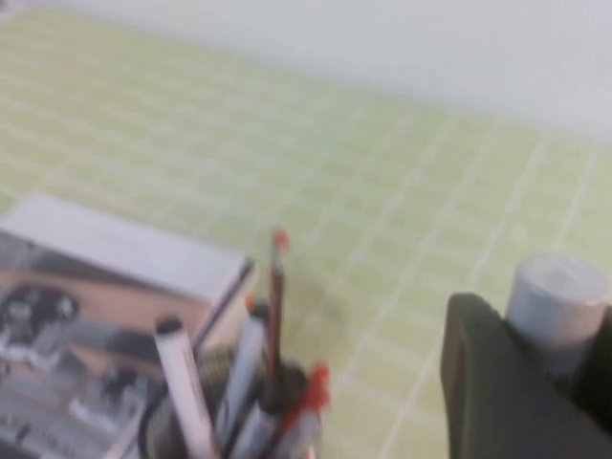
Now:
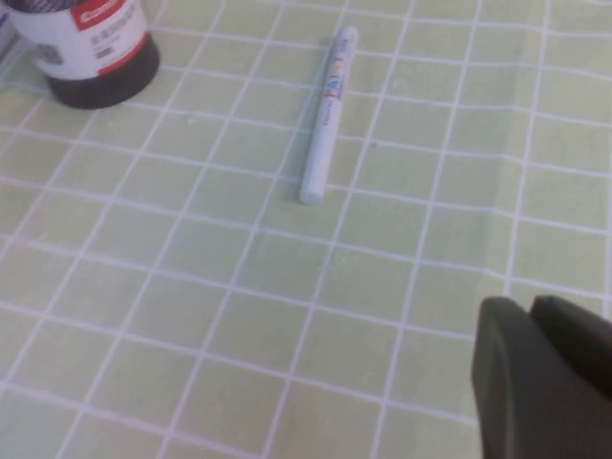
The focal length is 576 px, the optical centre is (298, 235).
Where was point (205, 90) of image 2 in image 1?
out of view
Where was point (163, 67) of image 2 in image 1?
out of view
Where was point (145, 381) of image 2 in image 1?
out of view
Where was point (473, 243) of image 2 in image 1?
out of view
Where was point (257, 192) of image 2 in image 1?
out of view
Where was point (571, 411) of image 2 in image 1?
on the gripper
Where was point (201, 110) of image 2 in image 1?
out of view
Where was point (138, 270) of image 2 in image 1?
out of view
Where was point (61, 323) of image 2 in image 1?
out of view
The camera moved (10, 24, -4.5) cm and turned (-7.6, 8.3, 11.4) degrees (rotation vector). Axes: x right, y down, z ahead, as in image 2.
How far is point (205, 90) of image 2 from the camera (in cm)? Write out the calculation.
Match in image 1: out of view, so can't triangulate
Depth by eye ≈ 41.0 cm
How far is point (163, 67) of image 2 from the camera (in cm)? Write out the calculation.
Match in image 1: out of view, so can't triangulate
Depth by eye ≈ 42.8 cm
